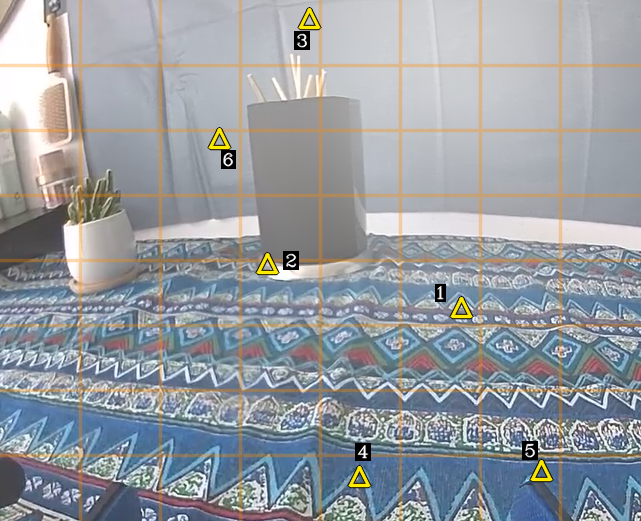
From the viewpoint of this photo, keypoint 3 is 57.6 cm away.
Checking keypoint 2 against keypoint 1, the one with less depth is keypoint 1.
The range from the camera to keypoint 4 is 17.8 cm.
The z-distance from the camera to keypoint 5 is 16.8 cm.
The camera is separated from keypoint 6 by 66.2 cm.
